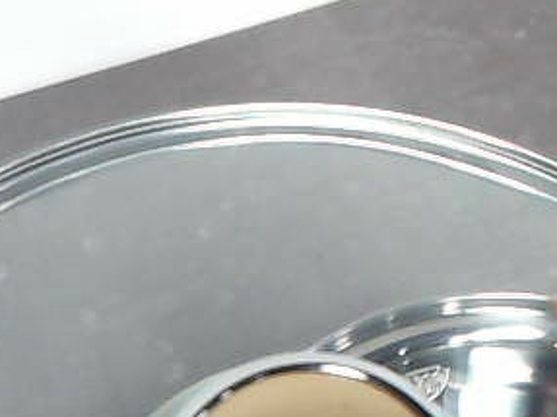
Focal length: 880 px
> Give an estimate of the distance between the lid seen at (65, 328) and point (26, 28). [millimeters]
That's roughly 608 mm.
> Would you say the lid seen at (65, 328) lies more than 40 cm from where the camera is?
no
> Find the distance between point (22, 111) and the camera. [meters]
Depth: 0.789 m.
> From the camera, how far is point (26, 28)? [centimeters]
Close to 77.1 cm.
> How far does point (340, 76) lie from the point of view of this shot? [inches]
Around 30.8 in.
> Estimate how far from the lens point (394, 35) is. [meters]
Its depth is about 0.824 m.
